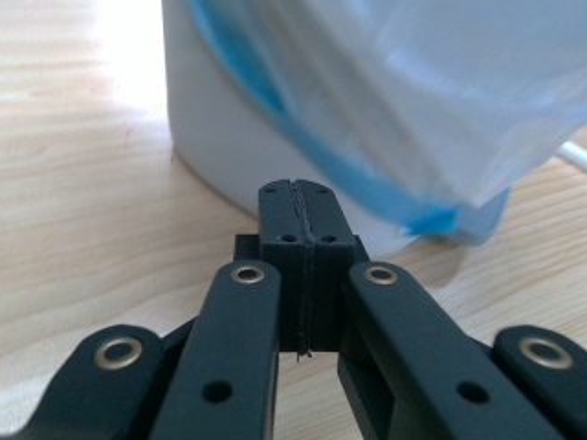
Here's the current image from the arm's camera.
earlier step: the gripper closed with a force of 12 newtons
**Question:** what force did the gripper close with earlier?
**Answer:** 12 newtons

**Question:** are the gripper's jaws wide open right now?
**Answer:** no, the jaws are closed together.

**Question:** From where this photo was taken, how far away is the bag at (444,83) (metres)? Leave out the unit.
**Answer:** 0.115

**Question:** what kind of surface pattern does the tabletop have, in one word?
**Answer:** woodgrain

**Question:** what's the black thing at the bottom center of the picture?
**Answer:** a robot gripper

